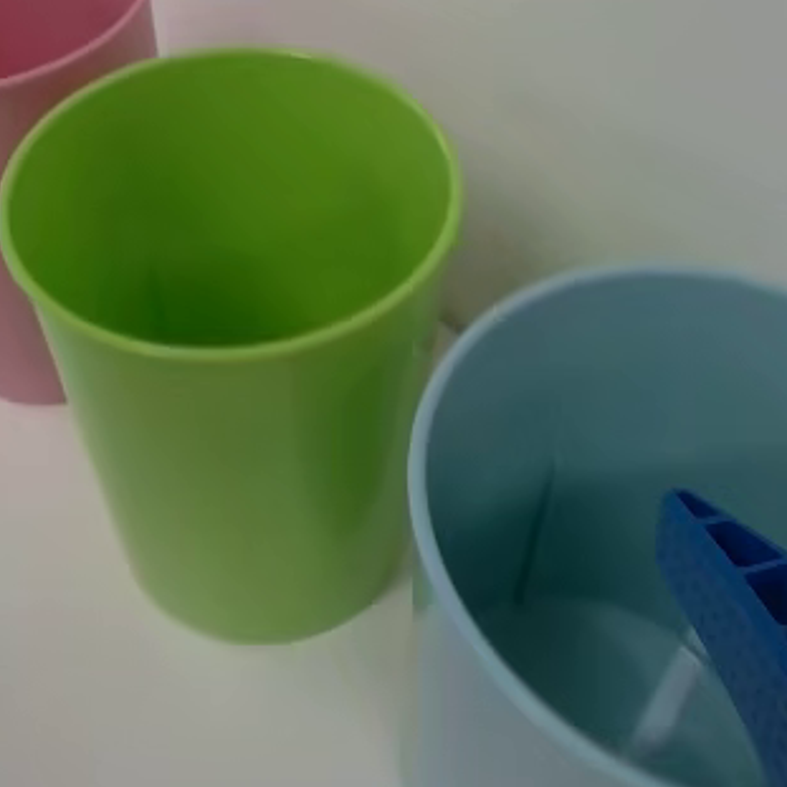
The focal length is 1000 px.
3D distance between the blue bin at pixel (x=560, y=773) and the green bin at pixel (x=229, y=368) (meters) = 0.139
